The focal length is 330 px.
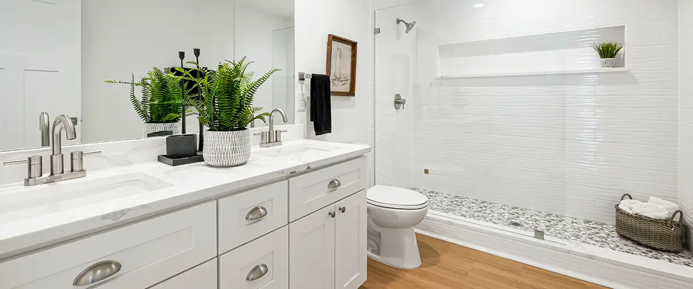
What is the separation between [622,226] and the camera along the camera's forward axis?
2.31m

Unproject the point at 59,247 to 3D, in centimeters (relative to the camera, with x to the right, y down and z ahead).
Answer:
(-60, 22, 70)

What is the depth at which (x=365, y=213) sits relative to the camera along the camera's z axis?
1847mm

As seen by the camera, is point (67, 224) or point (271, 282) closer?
point (67, 224)

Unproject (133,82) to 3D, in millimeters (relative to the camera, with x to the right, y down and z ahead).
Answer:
(-870, -251, 1359)

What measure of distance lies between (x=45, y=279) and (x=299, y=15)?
6.05 ft

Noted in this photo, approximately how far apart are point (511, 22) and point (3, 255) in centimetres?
338

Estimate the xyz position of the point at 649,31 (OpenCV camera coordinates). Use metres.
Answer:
(2.17, -0.81, 2.38)

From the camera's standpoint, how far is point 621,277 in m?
1.93

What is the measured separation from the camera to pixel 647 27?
7.85ft

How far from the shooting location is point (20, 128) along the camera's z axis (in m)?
1.08

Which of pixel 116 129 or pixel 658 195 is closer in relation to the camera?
pixel 116 129

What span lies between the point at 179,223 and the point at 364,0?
8.00ft

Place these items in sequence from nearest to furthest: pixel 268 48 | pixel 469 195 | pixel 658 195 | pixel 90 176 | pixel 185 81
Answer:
pixel 90 176 → pixel 185 81 → pixel 268 48 → pixel 658 195 → pixel 469 195

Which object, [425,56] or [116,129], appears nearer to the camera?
[116,129]

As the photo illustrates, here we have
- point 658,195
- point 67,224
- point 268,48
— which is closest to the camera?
point 67,224

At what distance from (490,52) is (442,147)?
98 centimetres

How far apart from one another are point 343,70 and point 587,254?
2.01 m

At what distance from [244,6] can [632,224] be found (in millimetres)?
2816

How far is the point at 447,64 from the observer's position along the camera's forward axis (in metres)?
3.24

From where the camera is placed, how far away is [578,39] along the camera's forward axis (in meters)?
2.67

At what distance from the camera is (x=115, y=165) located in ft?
4.22

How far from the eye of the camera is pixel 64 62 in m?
1.16
